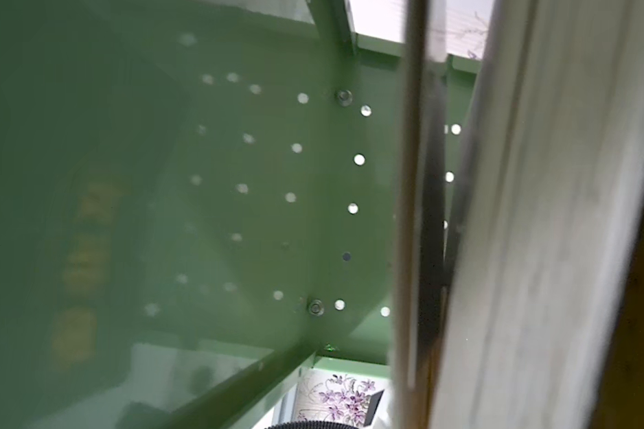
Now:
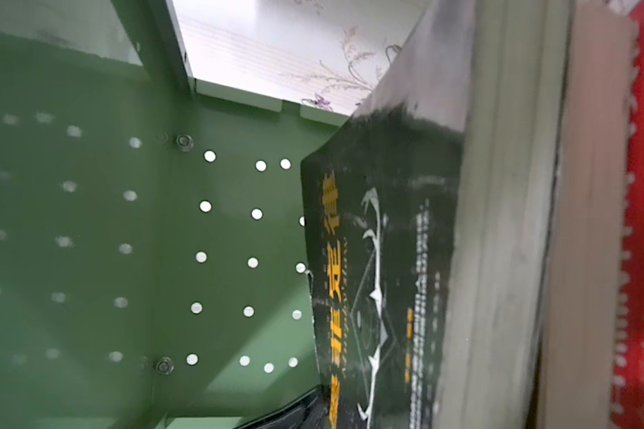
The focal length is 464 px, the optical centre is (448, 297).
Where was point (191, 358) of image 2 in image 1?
[339, 304]
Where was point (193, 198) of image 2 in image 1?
[349, 151]
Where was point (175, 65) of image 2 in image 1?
[341, 21]
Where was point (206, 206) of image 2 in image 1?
[360, 159]
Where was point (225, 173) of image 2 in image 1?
[378, 127]
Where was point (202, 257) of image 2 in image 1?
[353, 208]
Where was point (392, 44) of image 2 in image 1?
out of view
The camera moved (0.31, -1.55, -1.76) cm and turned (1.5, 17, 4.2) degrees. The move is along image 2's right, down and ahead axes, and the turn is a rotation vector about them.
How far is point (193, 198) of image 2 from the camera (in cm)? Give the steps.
Same point in image 1: (349, 151)
Lens distortion: small, but non-square pixels can throw off triangulation
Depth ~ 28.6 cm
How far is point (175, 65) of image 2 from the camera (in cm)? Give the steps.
Same point in image 1: (341, 21)
Lens distortion: small, but non-square pixels can throw off triangulation
Depth ~ 25.3 cm
